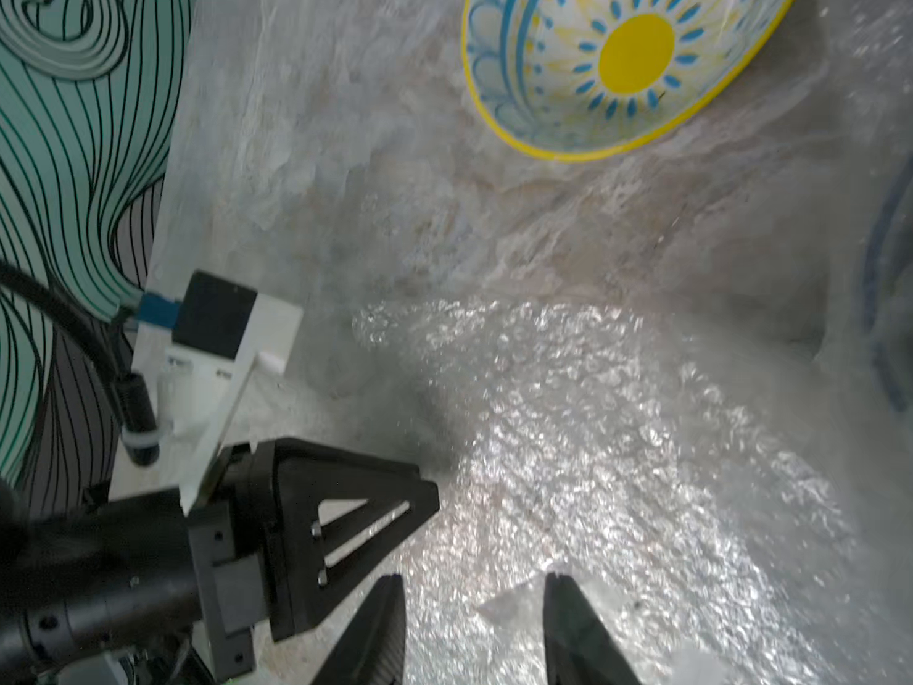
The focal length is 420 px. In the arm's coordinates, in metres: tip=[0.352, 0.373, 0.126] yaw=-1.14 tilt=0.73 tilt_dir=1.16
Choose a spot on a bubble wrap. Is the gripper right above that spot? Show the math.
Bubble wrap: pixel (617, 476)
Where the gripper would land: (592, 494)
Error right in the picture ≈ 0.012 m
Error up in the picture ≈ 0.009 m
Picture right, in the arm's axes = (cos(yaw), sin(yaw)) = (cos(-1.14), sin(-1.14)) = (0.418, -0.909)
Picture up, in the arm's axes = (-sin(yaw), cos(yaw)) = (0.909, 0.418)
Move = error right × picture right + error up × picture up = 0.012 × (0.418, -0.909) + 0.009 × (0.909, 0.418) = (0.013, -0.007) m
Target = tip + move = (0.352, 0.373) + (0.013, -0.007) = (0.365, 0.366) m
Length of the move = √(0.013² + (-0.007)²) = 0.015 m
Lined up (within 0.02 m)? 0.015 < 0.02, so yes
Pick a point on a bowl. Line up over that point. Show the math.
Bowl: pixel (588, 75)
Where the gripper would land: (592, 494)
Error right in the picture ≈ 0.002 m
Error up in the picture ≈ 0.185 m
Picture right, in the arm's axes = (cos(yaw), sin(yaw)) = (cos(-1.14), sin(-1.14)) = (0.418, -0.909)
Picture up, in the arm's axes = (-sin(yaw), cos(yaw)) = (0.909, 0.418)
Move = error right × picture right + error up × picture up = 0.002 × (0.418, -0.909) + 0.185 × (0.909, 0.418) = (0.169, 0.076) m
Target = tip + move = (0.352, 0.373) + (0.169, 0.076) = (0.521, 0.449) m
Length of the move = √(0.169² + 0.076²) = 0.185 m
Lined up before moving (within 0.02 m)? 0.185 ≥ 0.02, so no
